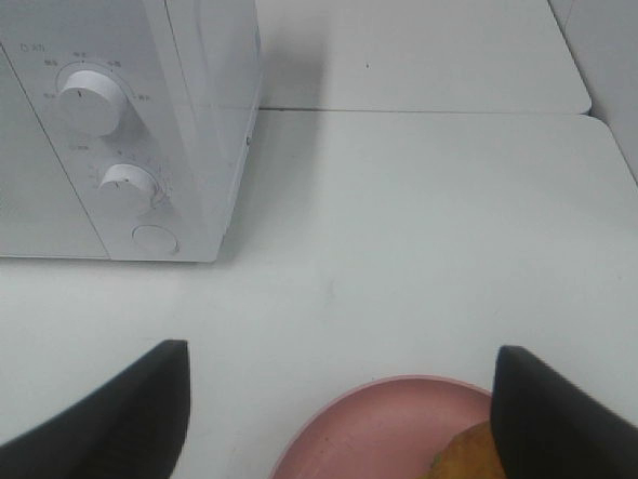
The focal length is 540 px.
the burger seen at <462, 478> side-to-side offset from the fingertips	right: 0.061 metres
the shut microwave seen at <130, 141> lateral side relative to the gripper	left
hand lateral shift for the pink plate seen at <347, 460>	right: 0.005 metres
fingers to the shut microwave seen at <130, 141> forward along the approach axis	0.268 metres
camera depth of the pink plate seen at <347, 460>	0.363 metres
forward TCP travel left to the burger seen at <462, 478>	0.113 metres
